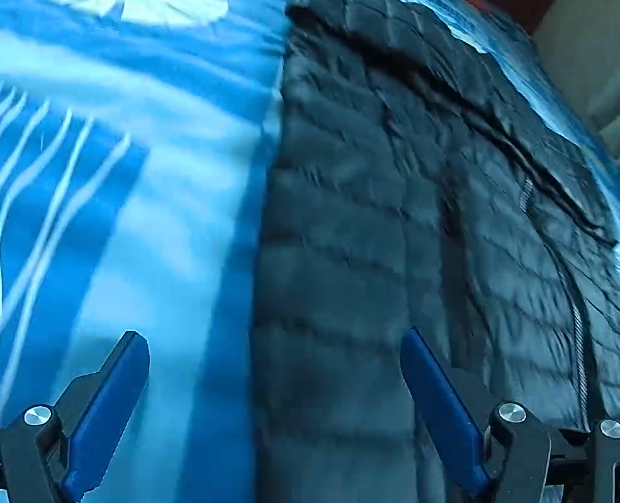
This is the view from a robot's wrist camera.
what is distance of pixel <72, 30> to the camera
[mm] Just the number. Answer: 153
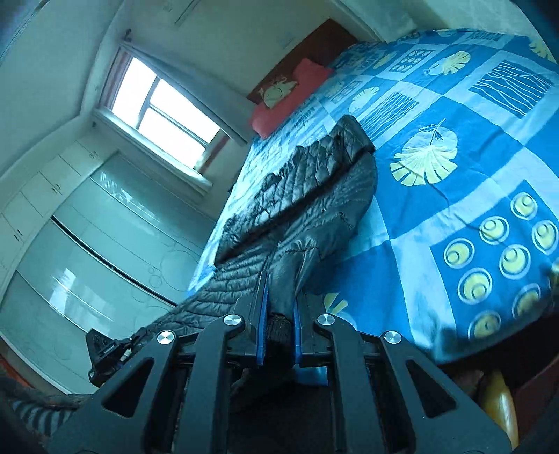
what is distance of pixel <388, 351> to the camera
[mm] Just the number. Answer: 56
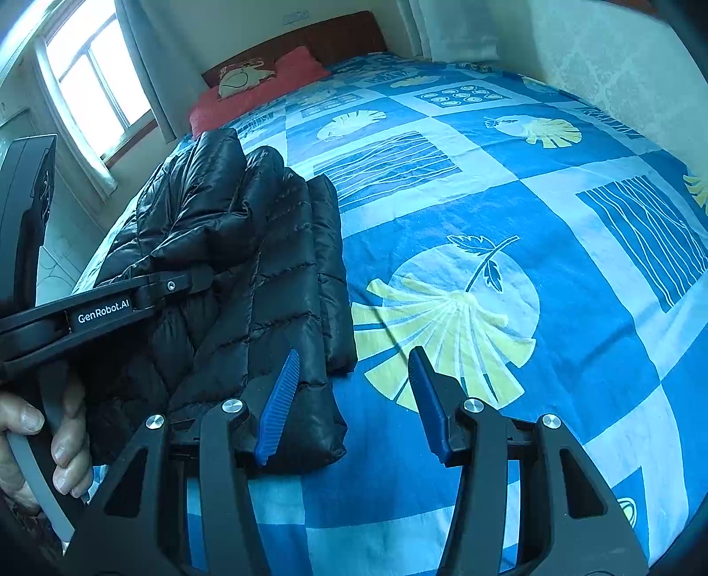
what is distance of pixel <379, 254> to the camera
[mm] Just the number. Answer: 221
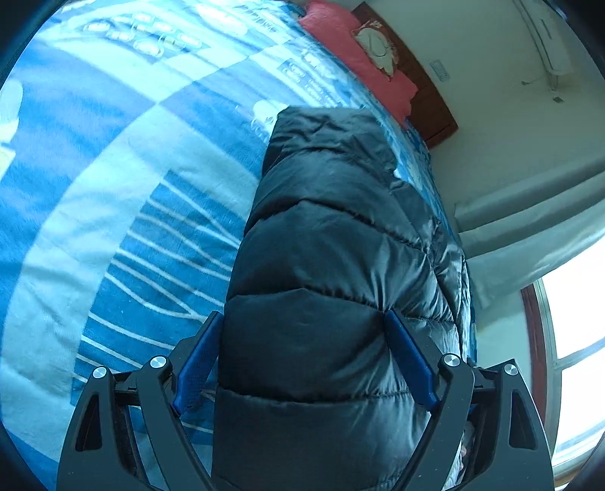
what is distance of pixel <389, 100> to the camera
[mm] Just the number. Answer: 947
